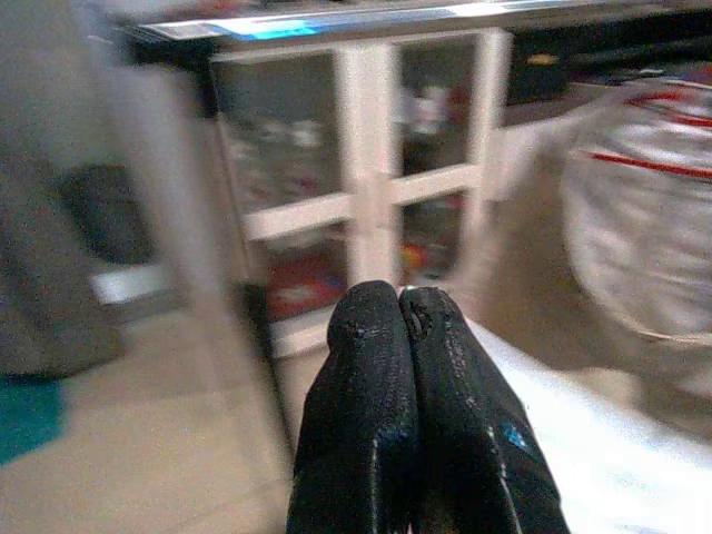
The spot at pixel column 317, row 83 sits 96.6cm from the camera.
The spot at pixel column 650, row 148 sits 50.5cm from the camera.
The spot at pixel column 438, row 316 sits 7.9cm from the camera.
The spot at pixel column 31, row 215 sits 94.7cm from the camera.
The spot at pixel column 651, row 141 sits 50.5cm from the camera.
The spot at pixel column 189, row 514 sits 90.8cm from the camera.
